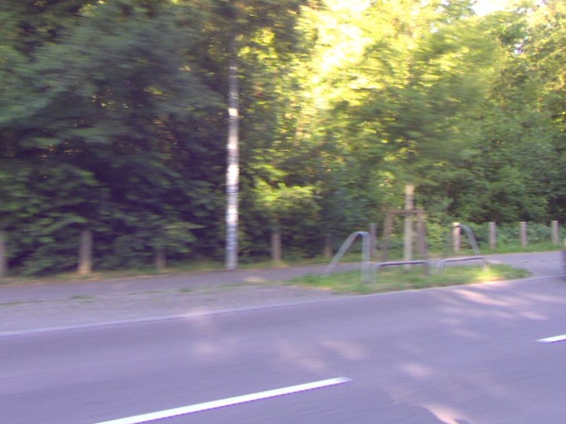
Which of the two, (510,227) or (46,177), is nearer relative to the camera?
(46,177)

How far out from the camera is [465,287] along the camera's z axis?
1061 centimetres

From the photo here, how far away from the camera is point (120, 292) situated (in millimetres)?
9102

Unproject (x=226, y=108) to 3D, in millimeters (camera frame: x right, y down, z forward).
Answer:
(-1309, -2271, 14449)

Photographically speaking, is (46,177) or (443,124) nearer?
(46,177)

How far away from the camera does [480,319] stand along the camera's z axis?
8054 mm

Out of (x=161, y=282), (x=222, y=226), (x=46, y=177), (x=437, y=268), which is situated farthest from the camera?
(x=222, y=226)

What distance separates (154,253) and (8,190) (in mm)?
3329

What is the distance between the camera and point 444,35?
39.2ft

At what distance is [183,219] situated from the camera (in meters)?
12.8

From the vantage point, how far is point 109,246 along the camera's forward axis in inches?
529

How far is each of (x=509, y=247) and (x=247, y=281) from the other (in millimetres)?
11451

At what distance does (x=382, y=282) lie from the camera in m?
10.8

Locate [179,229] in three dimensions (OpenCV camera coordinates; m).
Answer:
(-2.11, 0.34, 12.71)

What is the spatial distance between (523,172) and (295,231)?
523 inches

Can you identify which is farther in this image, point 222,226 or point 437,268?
point 222,226

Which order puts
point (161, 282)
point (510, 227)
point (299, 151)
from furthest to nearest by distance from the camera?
point (510, 227), point (299, 151), point (161, 282)

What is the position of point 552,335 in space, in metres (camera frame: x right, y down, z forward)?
(2.75, 1.23, 7.36)

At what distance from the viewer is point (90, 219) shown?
11.8 metres

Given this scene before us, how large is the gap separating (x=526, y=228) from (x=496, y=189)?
77.2 inches

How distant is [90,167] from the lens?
12.5 meters

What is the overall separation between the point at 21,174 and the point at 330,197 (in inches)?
297

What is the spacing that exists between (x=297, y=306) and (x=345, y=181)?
27.7 feet
